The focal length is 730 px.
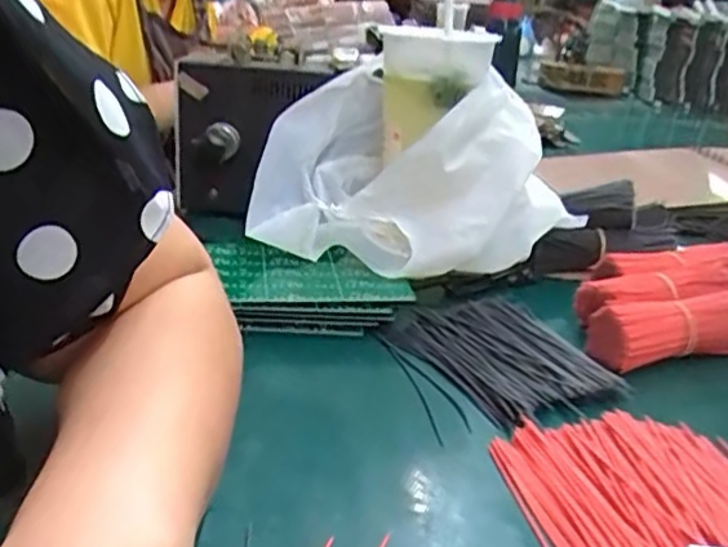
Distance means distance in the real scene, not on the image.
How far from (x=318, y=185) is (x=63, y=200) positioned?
29.7cm

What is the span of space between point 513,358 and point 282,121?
0.234m

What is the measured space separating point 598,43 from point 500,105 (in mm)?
1206

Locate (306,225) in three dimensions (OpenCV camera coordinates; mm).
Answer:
(-40, -34, 510)

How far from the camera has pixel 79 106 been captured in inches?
9.38

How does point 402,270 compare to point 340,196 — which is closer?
point 402,270

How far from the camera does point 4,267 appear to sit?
248mm

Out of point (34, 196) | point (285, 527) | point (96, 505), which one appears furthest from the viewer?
point (285, 527)

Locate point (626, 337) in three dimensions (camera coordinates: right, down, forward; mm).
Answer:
(159, 39, 444)

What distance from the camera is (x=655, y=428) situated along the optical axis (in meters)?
0.377

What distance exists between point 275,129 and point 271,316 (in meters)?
0.144

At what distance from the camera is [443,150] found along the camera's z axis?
1.600 ft

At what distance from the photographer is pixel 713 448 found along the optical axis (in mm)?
367

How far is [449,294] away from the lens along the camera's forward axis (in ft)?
1.727

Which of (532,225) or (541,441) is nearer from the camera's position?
(541,441)

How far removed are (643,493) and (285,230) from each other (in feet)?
0.940

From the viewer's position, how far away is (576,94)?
4.728 ft

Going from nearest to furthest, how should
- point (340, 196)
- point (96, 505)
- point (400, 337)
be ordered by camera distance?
1. point (96, 505)
2. point (400, 337)
3. point (340, 196)

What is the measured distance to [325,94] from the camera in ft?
1.789

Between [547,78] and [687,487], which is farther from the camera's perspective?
[547,78]

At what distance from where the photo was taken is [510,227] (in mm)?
530

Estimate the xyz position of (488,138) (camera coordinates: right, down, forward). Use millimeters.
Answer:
(85, -92, 498)

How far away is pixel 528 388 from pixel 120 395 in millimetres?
238
